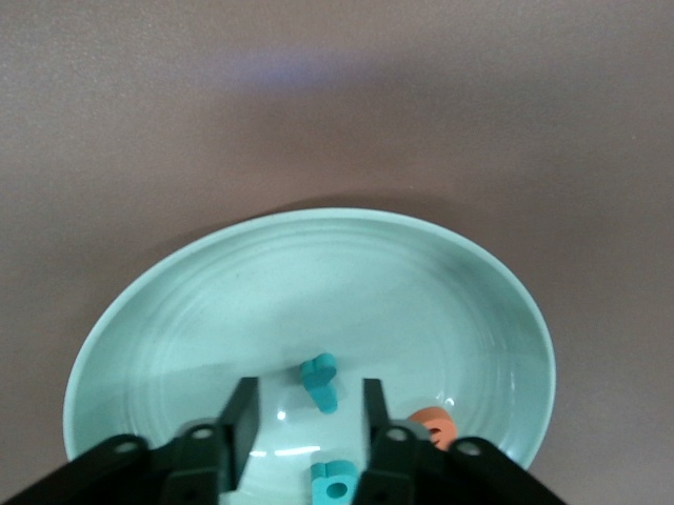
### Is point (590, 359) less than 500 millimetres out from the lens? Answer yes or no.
Yes.

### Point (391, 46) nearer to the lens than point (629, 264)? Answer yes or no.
Yes.

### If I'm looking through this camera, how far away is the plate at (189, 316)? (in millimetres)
The depth is 162 millimetres.

